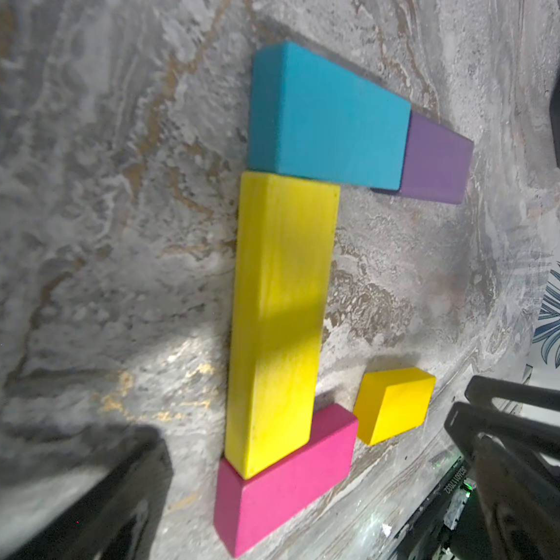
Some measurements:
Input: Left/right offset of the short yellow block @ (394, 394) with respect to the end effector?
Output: About 37 millimetres right, I think.
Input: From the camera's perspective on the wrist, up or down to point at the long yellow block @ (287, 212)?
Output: The answer is up.
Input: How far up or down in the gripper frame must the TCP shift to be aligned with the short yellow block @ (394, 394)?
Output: In the tool frame, the vertical correction needed to align with the short yellow block @ (394, 394) is 35 millimetres down.
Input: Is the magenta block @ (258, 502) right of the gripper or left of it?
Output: Left!
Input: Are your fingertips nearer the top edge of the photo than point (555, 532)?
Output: Yes.
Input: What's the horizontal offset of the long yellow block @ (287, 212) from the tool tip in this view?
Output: Just about 9 millimetres left.
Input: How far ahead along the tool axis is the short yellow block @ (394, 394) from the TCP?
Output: Around 59 millimetres forward.
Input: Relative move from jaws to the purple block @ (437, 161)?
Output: The move is 50 millimetres right, 66 millimetres up and 84 millimetres forward.
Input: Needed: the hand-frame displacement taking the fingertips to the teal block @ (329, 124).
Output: About 2 millimetres right, 82 millimetres up and 39 millimetres forward.
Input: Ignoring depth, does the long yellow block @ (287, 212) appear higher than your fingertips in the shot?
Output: Yes.
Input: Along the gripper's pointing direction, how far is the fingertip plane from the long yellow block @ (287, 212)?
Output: 26 millimetres ahead.
